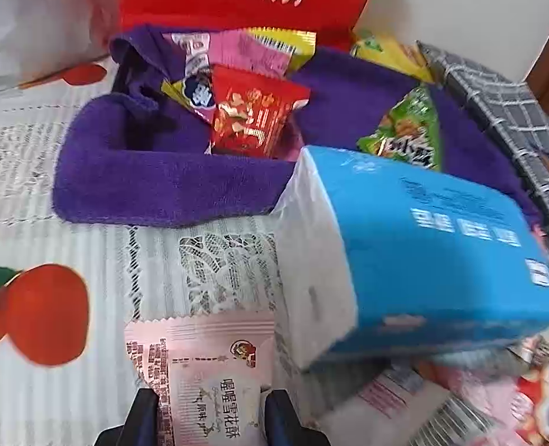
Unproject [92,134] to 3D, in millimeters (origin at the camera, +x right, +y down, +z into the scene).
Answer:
(-88, -49, 162)

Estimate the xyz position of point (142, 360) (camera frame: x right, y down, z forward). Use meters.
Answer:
(-0.045, 0.046, 0.110)

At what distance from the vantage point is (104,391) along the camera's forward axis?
0.388ft

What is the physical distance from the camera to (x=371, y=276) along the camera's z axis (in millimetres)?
119

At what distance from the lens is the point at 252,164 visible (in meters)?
0.174

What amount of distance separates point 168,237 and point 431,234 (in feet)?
0.403

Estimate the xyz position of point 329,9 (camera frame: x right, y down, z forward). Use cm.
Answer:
(6.2, -21.2, 30.7)

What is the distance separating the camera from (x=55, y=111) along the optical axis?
0.750 ft

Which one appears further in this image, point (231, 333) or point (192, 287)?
point (192, 287)

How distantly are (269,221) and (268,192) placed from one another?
19mm

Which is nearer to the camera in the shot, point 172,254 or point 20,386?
point 20,386

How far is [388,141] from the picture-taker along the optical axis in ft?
0.844

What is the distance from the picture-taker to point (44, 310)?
5.20 inches

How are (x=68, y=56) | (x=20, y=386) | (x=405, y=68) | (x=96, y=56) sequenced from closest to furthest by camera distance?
1. (x=20, y=386)
2. (x=68, y=56)
3. (x=96, y=56)
4. (x=405, y=68)

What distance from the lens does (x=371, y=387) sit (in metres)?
0.133

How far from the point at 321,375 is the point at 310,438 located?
0.223 feet

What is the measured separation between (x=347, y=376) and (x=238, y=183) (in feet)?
0.343

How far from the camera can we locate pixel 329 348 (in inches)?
4.90

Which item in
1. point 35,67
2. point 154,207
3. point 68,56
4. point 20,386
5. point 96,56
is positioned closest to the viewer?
point 20,386

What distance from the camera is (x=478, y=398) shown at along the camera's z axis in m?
0.127

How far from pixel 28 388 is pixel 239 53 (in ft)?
0.696

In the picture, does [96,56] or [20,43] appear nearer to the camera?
[20,43]

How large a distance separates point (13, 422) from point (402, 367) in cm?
16.5
